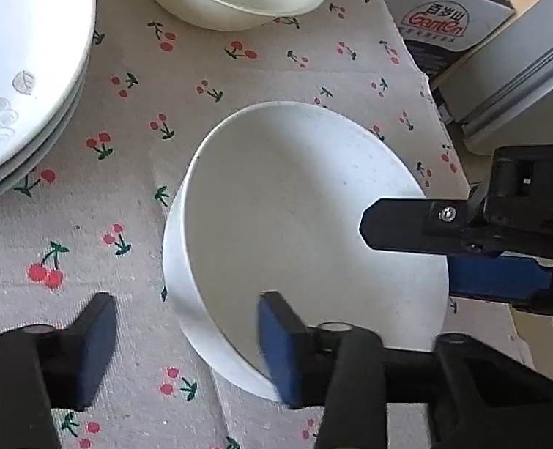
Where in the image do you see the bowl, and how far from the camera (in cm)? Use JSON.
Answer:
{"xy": [301, 237], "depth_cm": 20.0}

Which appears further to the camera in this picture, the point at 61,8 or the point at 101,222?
the point at 101,222

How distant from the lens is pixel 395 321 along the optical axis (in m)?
0.20

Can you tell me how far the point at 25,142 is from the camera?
5.54 inches

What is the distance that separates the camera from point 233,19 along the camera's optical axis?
0.737ft

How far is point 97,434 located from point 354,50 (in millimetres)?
243

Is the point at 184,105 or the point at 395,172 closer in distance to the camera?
the point at 395,172

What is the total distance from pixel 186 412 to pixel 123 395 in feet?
0.08

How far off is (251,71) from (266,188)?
0.09 m

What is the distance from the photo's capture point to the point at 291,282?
196 mm

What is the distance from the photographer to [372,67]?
304 millimetres

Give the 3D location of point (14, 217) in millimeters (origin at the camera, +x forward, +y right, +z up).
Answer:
(172, -89, 2)

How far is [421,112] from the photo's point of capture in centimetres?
31.0

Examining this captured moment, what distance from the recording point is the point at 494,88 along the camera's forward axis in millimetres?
770

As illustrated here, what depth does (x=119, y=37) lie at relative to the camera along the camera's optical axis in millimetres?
224

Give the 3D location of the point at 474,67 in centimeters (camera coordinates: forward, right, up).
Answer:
(78.7, 31.6, 23.4)

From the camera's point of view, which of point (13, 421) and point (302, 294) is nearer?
point (13, 421)

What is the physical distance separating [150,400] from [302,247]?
7.6 cm
